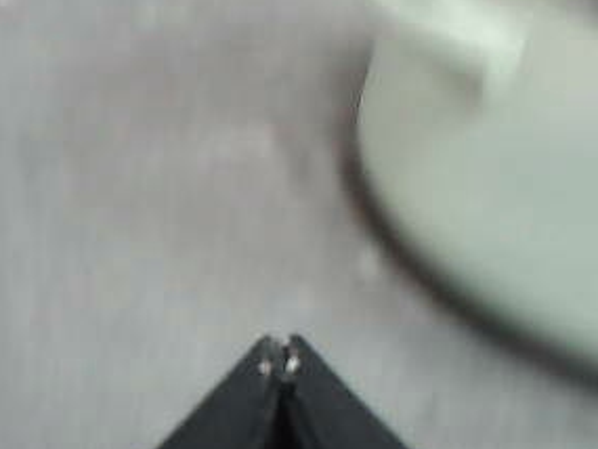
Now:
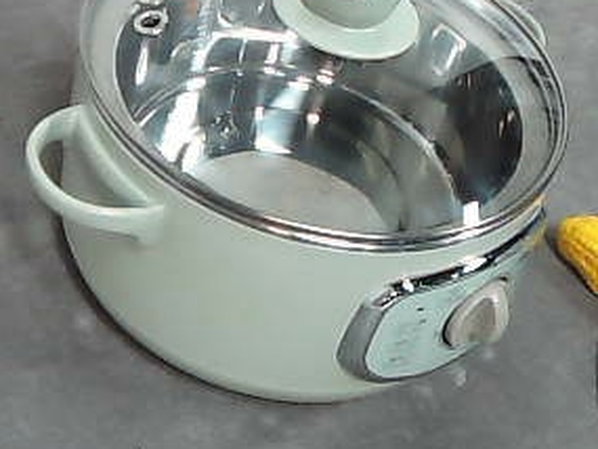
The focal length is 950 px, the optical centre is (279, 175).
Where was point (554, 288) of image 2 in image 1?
out of view
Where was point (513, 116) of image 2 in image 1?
out of view
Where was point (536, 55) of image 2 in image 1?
out of view
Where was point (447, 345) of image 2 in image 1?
out of view
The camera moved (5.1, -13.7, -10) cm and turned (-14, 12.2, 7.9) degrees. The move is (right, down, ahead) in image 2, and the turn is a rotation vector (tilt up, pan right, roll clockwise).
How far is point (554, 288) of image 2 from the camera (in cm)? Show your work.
In image 1: out of view, so can't triangulate
Estimated depth ≈ 57.4 cm
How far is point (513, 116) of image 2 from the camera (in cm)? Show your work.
In image 1: out of view, so can't triangulate
Estimated depth ≈ 49.5 cm
